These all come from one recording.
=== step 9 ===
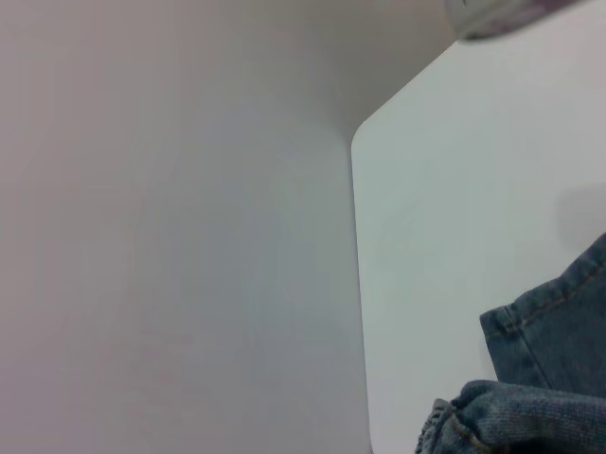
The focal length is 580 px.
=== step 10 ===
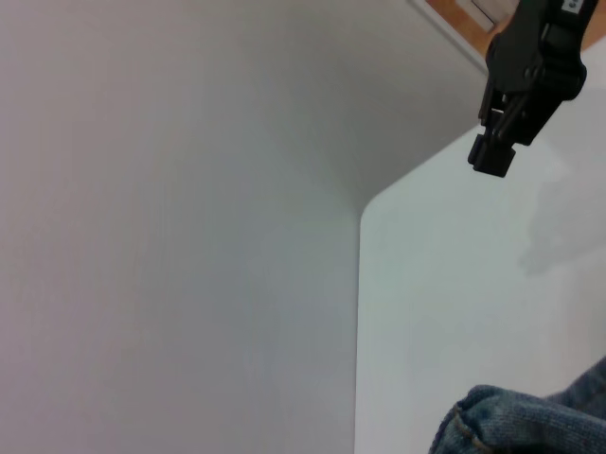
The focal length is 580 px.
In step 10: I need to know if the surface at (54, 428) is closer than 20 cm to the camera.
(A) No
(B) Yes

A

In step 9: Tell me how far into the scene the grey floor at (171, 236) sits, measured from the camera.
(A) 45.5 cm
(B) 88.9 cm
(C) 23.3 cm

A

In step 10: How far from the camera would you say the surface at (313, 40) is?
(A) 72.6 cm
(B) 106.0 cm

A

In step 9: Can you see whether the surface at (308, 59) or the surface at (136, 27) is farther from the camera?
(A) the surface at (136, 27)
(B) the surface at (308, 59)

B

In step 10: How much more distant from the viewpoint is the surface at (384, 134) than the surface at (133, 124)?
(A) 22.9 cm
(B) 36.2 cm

A

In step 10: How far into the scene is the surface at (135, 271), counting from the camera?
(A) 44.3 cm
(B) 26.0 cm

A

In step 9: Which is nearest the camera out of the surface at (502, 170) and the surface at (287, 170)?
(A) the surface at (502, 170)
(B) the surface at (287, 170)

A

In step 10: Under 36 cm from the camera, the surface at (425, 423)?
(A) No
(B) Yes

A

